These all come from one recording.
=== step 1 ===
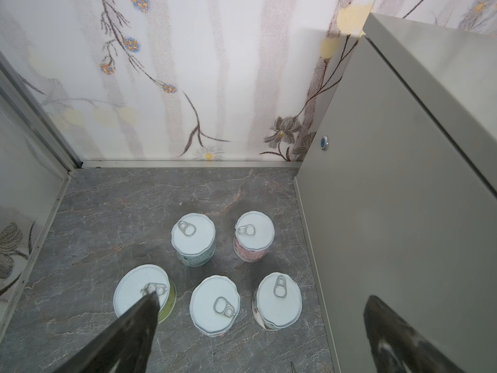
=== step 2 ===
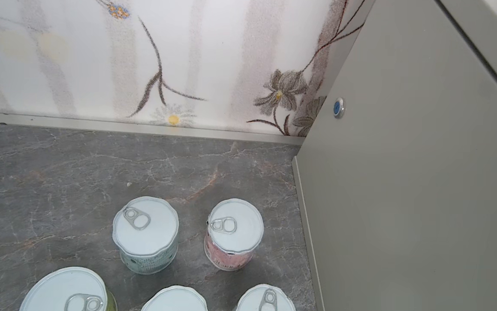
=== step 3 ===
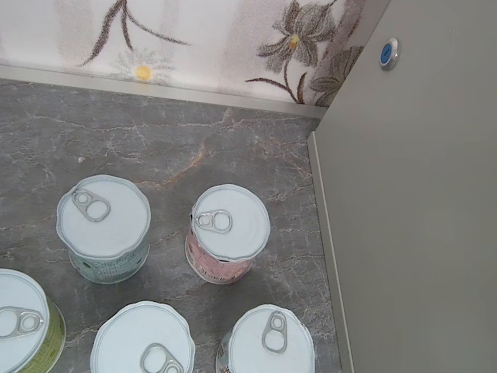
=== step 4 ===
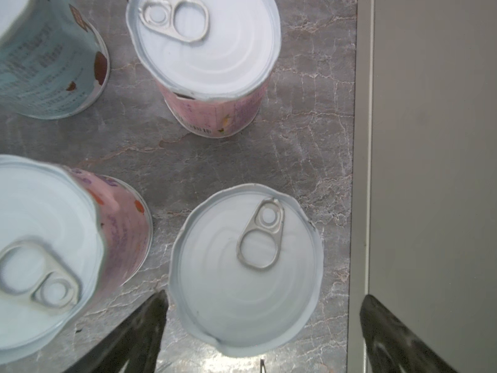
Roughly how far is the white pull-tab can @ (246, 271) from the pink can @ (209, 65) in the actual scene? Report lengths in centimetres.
Somewhere around 9.7 centimeters.
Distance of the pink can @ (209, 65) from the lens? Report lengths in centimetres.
10.5 centimeters.
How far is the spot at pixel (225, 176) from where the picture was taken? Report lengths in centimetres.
Roughly 16.3 centimeters from the viewpoint.
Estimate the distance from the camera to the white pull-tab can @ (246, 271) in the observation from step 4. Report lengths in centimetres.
I'd say 10.1 centimeters.
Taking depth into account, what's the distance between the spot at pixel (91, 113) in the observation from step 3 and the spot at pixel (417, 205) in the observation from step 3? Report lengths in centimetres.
Around 35.9 centimeters, point to point.
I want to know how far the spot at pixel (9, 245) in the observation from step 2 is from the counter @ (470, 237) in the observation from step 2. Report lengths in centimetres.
It comes to 48.4 centimeters.
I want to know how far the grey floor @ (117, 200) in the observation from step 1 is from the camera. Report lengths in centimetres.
Roughly 45.9 centimeters from the viewpoint.
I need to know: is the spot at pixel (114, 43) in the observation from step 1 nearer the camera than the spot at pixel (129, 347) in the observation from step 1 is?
No
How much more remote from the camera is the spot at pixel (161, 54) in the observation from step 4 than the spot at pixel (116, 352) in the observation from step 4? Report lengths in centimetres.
3.5 centimeters more distance.
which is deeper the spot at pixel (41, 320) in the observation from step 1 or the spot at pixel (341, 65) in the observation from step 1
The spot at pixel (341, 65) in the observation from step 1 sits farther back.
